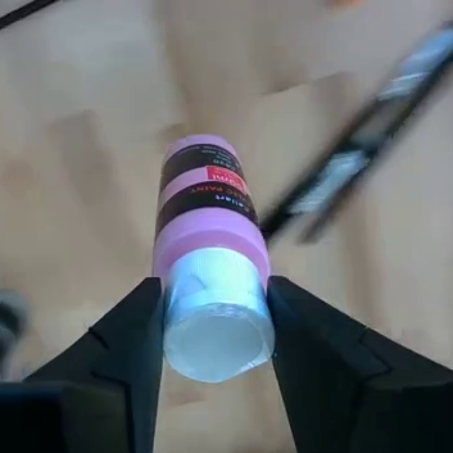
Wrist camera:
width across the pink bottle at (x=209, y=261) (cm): 3.0
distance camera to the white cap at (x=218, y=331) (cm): 9.2
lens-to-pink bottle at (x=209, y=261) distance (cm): 10.0
